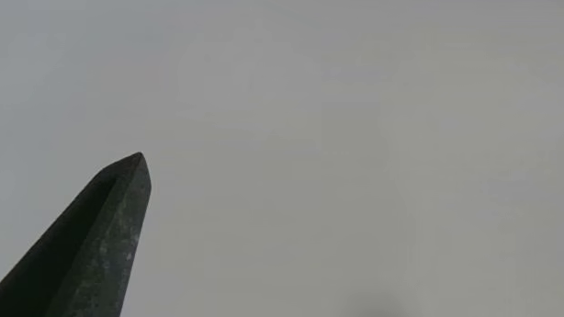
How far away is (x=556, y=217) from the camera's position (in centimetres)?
21.9

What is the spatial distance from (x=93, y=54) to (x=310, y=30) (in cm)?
12.0

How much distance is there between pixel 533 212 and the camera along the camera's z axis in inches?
8.73

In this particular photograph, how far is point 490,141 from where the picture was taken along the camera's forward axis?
0.836 feet

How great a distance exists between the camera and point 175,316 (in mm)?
203

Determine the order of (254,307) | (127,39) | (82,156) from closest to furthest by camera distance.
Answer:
(254,307)
(82,156)
(127,39)

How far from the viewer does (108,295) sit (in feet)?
0.327

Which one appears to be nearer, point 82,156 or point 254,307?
point 254,307

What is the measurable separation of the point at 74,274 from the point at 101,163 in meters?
0.186

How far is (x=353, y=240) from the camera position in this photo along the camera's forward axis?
0.221m

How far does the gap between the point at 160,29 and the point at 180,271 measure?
179 millimetres

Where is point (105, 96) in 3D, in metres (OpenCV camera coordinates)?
(-0.088, -0.031, 0.305)

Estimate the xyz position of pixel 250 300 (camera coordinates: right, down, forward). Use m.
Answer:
(-0.011, 0.049, 0.204)

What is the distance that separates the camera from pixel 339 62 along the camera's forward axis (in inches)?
12.20

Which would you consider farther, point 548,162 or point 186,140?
point 186,140

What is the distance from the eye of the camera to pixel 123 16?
0.364 metres

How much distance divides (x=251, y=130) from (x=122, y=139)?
0.194ft

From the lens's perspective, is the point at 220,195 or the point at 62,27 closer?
the point at 220,195

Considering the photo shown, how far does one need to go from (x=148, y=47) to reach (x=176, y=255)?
0.506 feet

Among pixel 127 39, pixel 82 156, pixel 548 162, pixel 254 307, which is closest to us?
pixel 254 307

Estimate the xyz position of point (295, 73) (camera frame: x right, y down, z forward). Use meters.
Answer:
(0.007, -0.043, 0.306)

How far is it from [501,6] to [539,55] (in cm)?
5.3

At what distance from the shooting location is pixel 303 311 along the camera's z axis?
19.9cm
